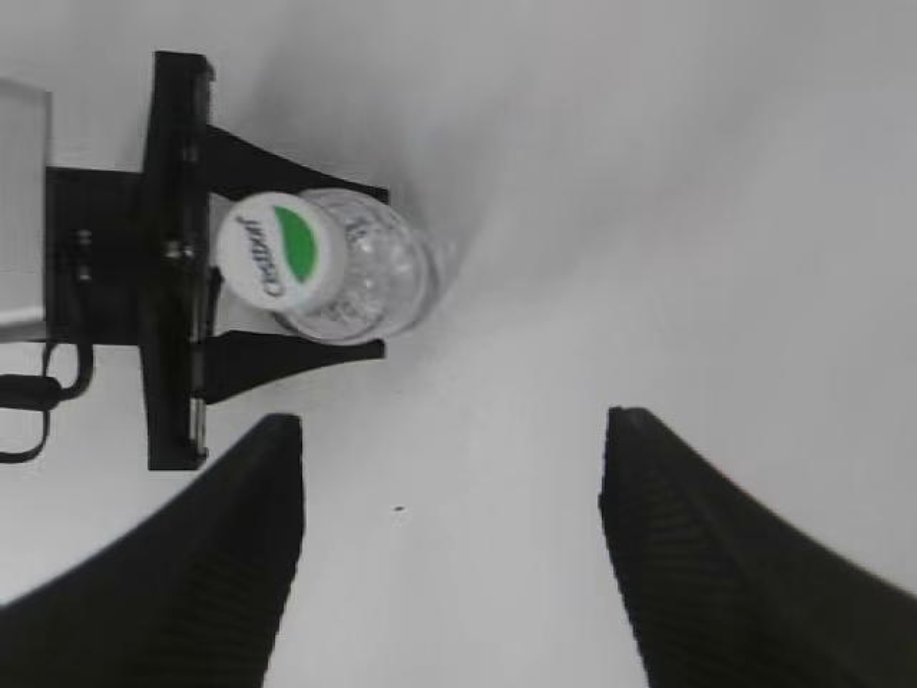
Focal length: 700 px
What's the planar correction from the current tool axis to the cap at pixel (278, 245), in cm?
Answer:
4.5 cm to the left and 1.4 cm up, roughly.
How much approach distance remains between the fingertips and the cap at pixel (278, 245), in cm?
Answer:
Roughly 7.7 cm.
